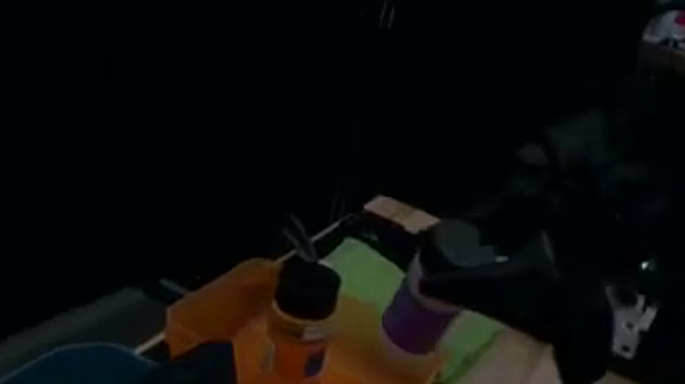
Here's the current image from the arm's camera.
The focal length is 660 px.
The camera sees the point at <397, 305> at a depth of 44.5 centimetres.
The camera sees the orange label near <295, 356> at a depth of 47.3 centimetres.
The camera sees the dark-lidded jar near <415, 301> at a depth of 42.6 centimetres.
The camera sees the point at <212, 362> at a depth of 9.5 centimetres.
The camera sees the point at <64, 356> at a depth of 40.2 centimetres.
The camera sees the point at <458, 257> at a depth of 41.6 centimetres.
